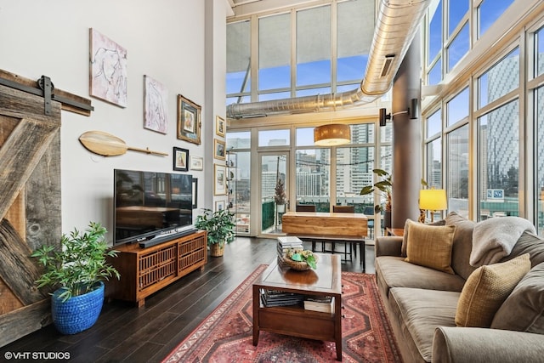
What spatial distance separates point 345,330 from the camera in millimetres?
2230

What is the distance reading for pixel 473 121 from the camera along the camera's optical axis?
3482 millimetres

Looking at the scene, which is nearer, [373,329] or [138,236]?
[373,329]

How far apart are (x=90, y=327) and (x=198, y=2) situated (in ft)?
17.0

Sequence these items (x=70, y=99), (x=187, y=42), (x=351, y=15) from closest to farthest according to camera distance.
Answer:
1. (x=70, y=99)
2. (x=187, y=42)
3. (x=351, y=15)

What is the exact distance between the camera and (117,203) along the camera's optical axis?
271cm

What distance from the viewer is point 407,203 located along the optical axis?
4254 millimetres

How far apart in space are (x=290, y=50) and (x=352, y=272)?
5135 millimetres

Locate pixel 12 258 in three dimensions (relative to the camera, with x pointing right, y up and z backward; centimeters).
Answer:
(-210, -62, -207)

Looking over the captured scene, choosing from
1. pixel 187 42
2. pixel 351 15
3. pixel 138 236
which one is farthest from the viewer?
pixel 351 15

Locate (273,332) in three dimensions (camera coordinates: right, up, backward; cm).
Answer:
(1, -123, -208)

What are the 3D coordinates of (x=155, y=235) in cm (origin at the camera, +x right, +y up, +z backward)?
(-149, -69, -325)

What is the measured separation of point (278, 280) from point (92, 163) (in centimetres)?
230

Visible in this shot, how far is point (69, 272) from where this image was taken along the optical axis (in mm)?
2176

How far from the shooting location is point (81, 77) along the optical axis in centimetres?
263

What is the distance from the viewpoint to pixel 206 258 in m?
4.07

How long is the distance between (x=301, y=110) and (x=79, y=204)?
4102 mm

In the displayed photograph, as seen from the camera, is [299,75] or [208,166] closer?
[208,166]

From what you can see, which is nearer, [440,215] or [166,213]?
[166,213]

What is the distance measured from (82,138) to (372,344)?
3.30 meters

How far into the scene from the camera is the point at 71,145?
8.31ft

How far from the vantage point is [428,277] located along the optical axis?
223cm

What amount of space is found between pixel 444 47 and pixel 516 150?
2.53 meters
